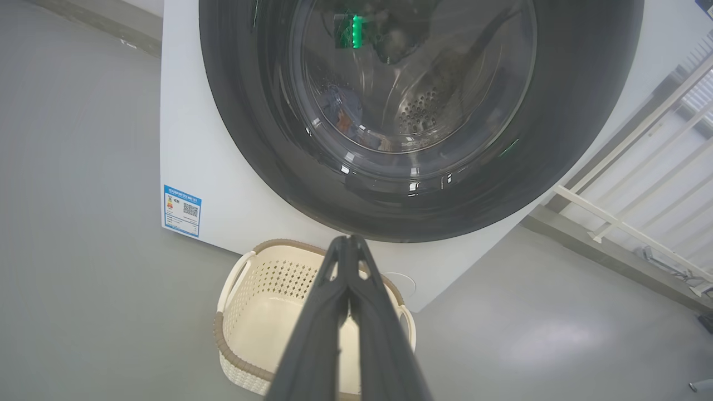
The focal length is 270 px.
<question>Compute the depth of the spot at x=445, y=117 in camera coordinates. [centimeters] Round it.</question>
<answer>38 centimeters from the camera.</answer>
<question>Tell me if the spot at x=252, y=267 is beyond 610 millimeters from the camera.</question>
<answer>No</answer>
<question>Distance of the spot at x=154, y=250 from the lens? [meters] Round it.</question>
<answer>It's 0.52 meters away.</answer>
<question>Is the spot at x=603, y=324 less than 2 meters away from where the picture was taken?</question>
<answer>Yes</answer>
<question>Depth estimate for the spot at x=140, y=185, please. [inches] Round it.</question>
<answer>24 inches, roughly.</answer>
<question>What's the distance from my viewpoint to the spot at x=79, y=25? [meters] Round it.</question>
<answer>Maybe 0.97 meters.</answer>
